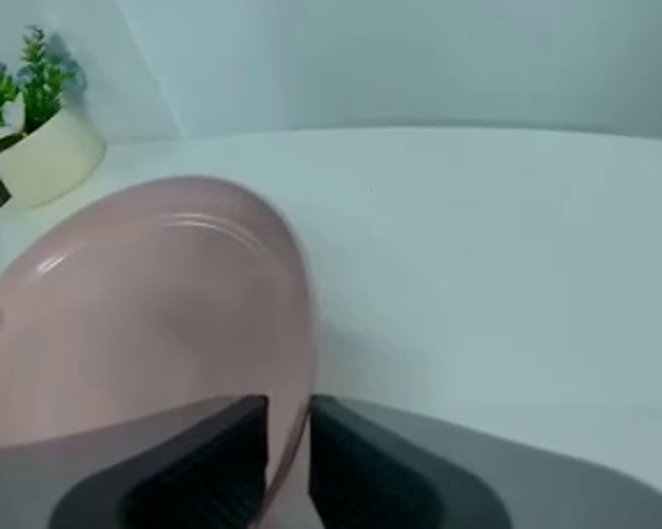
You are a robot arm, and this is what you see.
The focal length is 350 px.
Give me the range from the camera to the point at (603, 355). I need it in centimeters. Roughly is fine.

around 12 centimeters

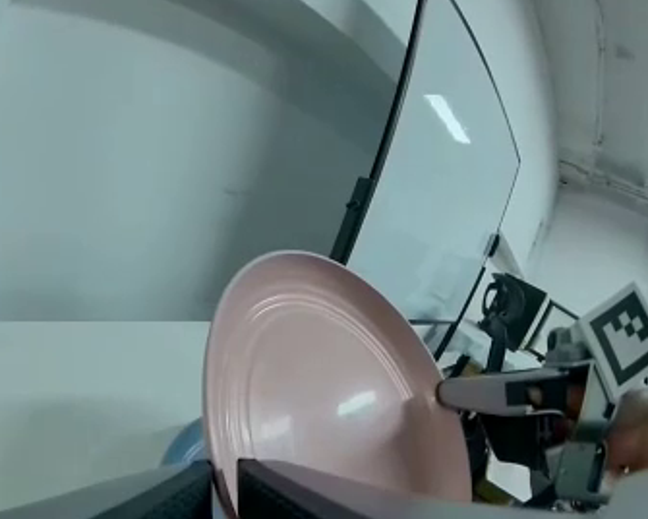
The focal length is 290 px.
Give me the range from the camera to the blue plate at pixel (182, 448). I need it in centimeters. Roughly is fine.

around 21 centimeters

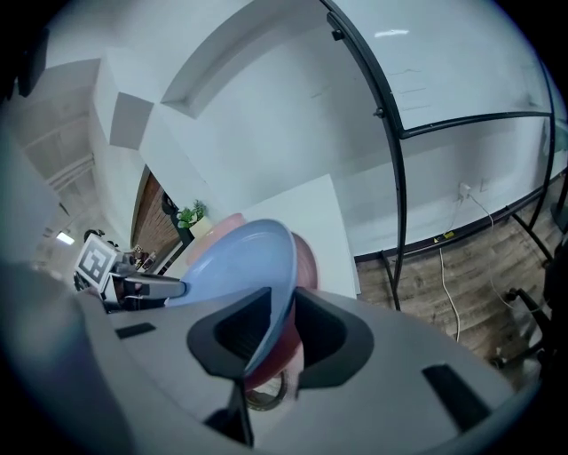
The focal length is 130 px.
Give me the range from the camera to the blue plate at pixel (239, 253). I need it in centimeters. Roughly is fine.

around 21 centimeters

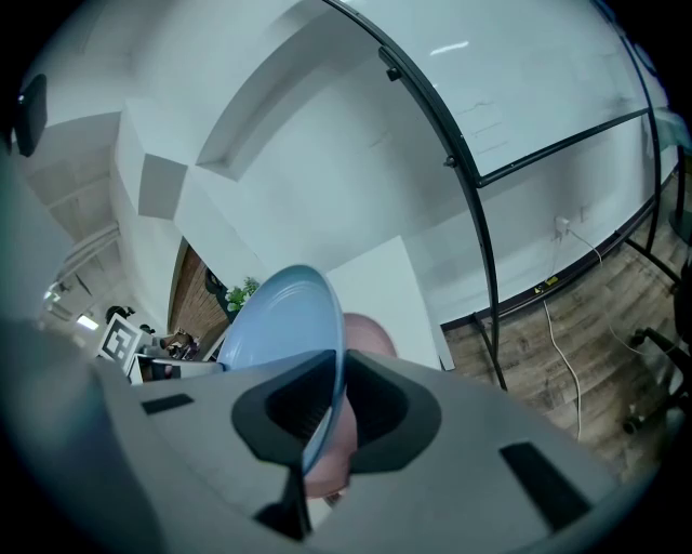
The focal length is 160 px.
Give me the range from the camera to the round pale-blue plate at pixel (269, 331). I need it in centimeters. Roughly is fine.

around 19 centimeters

